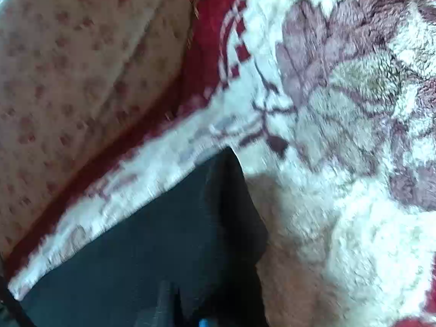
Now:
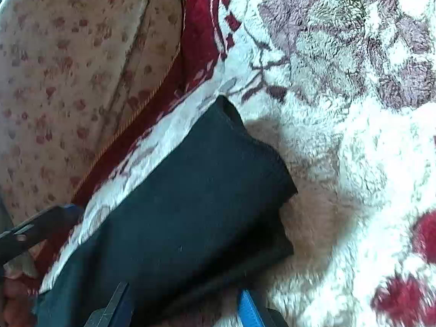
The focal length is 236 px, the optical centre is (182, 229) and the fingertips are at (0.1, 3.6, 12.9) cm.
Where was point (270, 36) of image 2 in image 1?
[282, 79]
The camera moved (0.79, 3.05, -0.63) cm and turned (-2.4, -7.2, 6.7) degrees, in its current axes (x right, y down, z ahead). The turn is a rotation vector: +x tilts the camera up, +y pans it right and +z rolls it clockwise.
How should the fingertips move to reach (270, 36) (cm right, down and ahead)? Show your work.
Match in image 1: (282, 79)
Lens distortion: too large to triangulate
Estimated depth: about 14.6 cm
Right of the camera: about 7.9 cm
Down from the camera: about -17.4 cm
Offset = (right, down, depth) - fingertips = (7.9, -17.4, 14.6) - (0.1, 3.6, 12.9) = (7.8, -21.0, 1.7) cm
Is that point where the fingertips would close? no
